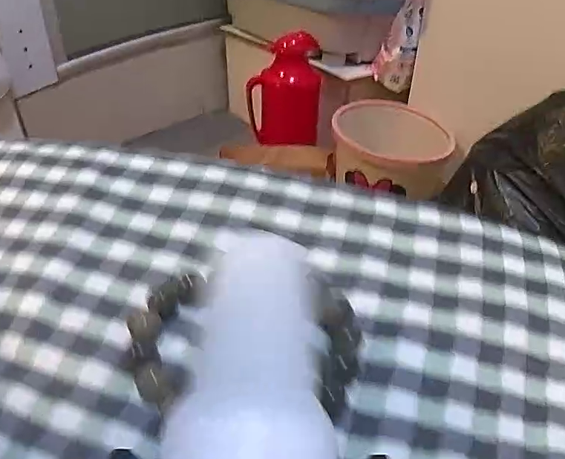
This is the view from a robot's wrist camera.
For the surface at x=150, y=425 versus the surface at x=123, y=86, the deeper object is the surface at x=123, y=86.
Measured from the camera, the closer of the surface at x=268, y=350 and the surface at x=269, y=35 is the surface at x=268, y=350.
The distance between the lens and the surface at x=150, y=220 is 197 millimeters.
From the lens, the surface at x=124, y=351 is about 146 millimeters away.
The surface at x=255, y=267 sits 131 millimeters from the camera.
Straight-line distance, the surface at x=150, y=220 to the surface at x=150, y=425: 97 millimeters.
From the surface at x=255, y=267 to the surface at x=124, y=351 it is 57 millimeters.
